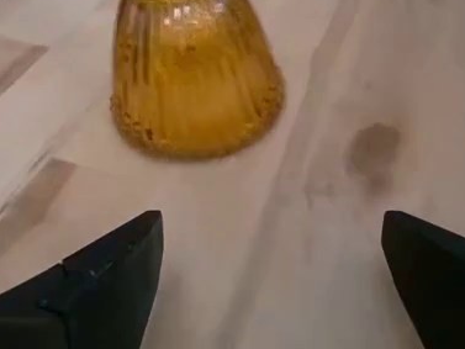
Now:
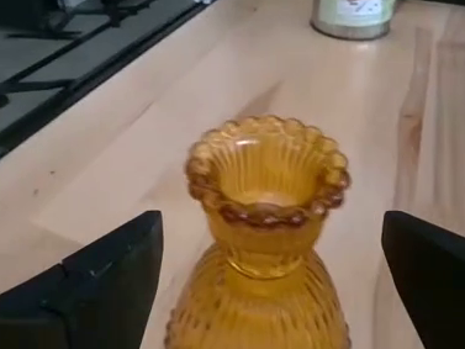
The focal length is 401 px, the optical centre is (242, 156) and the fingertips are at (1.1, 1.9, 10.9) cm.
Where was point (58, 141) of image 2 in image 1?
out of view
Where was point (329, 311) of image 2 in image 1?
[249, 30]
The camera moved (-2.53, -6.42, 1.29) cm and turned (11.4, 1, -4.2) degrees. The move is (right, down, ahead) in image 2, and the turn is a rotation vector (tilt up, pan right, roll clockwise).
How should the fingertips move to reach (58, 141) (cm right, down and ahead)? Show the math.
Match in image 1: out of view, so can't triangulate
Depth by eye ≈ 24.9 cm
Right of the camera = (x - centre x) × depth / focal length = (58 - 242) × 24.9 / 401 = -11.4 cm
Down from the camera = (y - centre y) × depth / focal length = (141 - 156) × 24.9 / 401 = -0.9 cm
Offset = (right, down, depth) - fingertips = (-11.4, -0.9, 24.9) - (1.1, 1.9, 10.9) = (-12.5, -2.8, 14.0) cm
Is that point where the fingertips would close? no
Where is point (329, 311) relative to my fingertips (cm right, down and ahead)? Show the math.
Match in image 1: (249, 30)
Lens distortion: small
Corrected for the turn = (249, 30) rotated by (-11.4, -1, 4.2) degrees = (248, 114)
Disparity in y = 114 - 311 = -197 px
Pixels from centre = 114 - 156 = -42 px
Depth = (focal length × move down - pixels from centre × move ahead) / disparity = (401 × (-6.42) - (-42) × 1.29) / (-197) = (-2574.42 - (-54.18)) / (-197) = -2520.24 / (-197) = 12.8 cm
Right of the camera = (x - centre x) × depth / focal length = (329 - 242) × 12.8 / 401 = 2.8 cm
Down from the camera = (y - centre y) × depth / focal length = (311 - 156) × 12.8 / 401 = 4.9 cm
Offset = (right, down, depth) - fingertips = (2.8, 4.9, 12.8) - (1.1, 1.9, 10.9) = (1.7, 3.0, 1.9) cm
Is that point where the fingertips would close? no
